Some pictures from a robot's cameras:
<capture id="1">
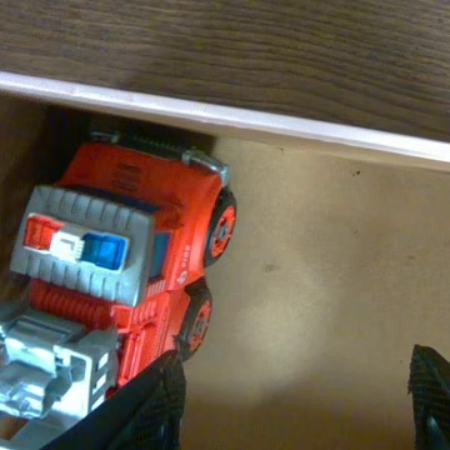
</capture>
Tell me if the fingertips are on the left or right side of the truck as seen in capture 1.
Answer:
Right.
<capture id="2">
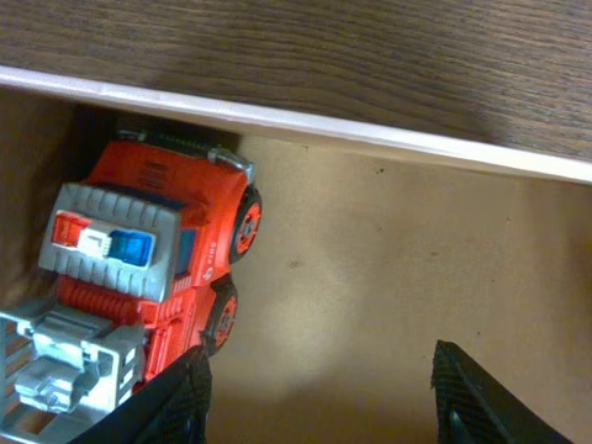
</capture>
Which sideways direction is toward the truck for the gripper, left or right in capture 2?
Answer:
Left.
